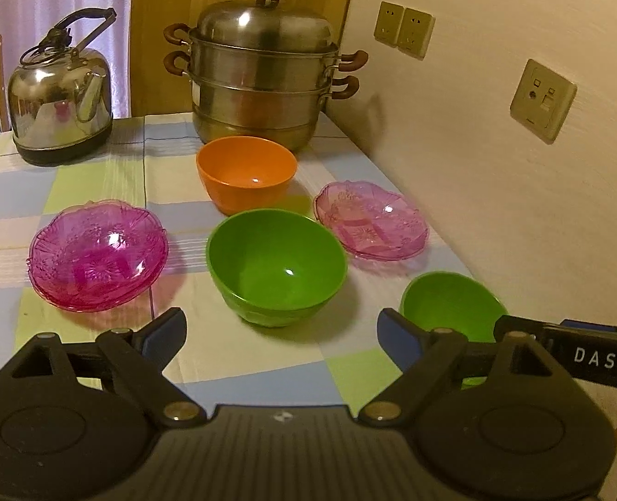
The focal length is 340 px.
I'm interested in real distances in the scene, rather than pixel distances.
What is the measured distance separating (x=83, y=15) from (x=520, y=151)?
0.810 metres

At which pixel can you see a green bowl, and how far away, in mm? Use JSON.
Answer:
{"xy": [277, 260], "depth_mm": 418}

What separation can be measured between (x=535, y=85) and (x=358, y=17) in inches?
19.36

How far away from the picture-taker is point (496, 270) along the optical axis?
0.471 m

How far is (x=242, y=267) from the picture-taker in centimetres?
39.7

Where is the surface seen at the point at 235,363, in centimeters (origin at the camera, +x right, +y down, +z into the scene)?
(-7.4, 11.8, 33.6)

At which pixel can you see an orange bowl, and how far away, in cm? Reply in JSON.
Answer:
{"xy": [248, 173], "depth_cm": 53.9}

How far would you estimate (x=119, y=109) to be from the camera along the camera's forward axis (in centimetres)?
66.7

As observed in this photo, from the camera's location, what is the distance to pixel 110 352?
0.254ft

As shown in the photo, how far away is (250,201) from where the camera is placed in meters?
0.452

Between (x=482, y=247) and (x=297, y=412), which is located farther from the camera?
(x=482, y=247)

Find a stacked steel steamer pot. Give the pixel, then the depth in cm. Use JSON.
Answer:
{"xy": [264, 71], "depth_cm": 49.5}

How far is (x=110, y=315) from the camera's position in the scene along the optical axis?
0.337 metres

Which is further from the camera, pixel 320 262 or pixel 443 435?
pixel 320 262

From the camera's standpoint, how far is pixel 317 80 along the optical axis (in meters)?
0.544

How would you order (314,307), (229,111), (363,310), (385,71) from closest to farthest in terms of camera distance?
(314,307)
(363,310)
(229,111)
(385,71)

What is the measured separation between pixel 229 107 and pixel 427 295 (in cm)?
43.3

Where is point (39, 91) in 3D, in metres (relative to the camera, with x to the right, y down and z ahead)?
(-0.457, -0.268, 0.403)

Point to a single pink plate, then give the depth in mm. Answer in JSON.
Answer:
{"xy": [369, 225], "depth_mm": 547}

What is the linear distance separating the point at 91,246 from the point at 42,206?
0.517ft

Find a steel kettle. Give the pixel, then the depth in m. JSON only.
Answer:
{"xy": [61, 108], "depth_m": 0.442}

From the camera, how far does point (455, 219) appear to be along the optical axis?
540 millimetres
